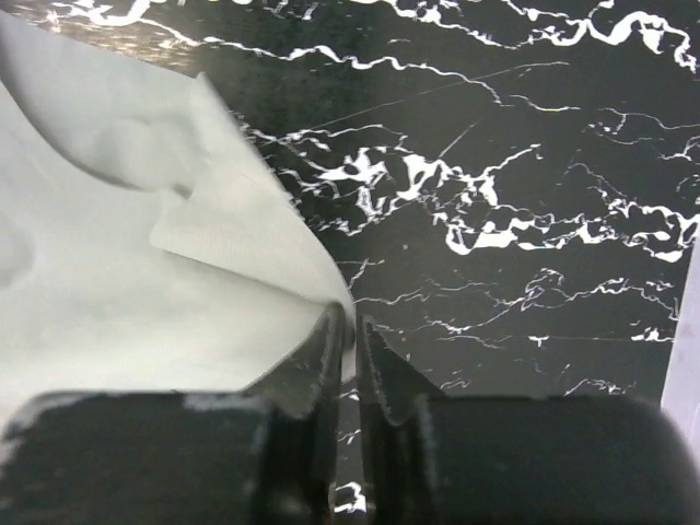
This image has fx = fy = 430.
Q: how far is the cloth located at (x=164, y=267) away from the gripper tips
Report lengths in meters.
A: 0.127 m
